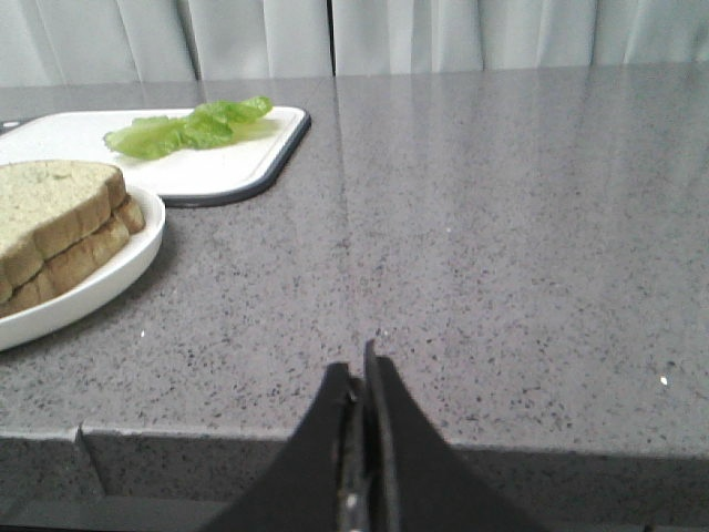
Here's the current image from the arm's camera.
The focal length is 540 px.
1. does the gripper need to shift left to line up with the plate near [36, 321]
Yes.
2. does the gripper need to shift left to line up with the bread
Yes.
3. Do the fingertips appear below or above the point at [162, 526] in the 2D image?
Above.
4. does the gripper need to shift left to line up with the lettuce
Yes.
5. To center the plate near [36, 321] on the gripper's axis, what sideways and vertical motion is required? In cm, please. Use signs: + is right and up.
[-14.8, -4.7]
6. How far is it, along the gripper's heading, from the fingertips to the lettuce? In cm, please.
39.7
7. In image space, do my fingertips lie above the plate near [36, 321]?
No.
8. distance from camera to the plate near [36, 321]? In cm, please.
25.2
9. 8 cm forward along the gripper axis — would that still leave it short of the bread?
Yes.
